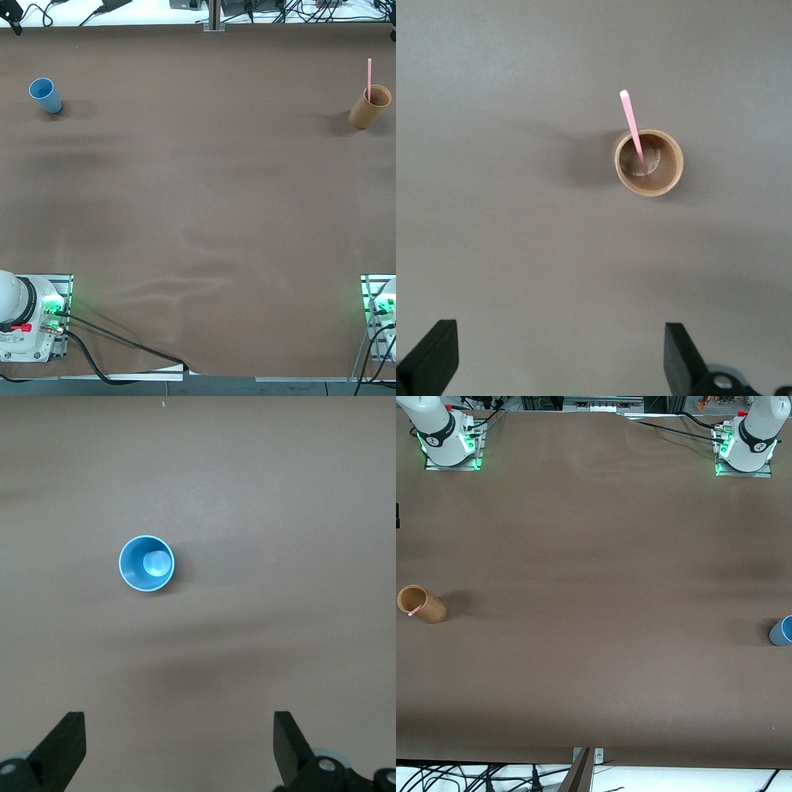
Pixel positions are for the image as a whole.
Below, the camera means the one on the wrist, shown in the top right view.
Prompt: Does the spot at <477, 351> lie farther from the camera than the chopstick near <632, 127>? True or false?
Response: true

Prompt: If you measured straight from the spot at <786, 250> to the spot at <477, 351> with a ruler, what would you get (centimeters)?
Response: Just about 55.9 centimeters.

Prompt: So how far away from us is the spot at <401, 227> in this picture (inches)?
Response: Roughly 22.8 inches.

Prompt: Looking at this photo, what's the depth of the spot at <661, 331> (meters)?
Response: About 0.607 meters.

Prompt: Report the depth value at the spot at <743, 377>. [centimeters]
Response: That's 62.0 centimeters.

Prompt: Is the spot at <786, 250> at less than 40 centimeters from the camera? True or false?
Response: false

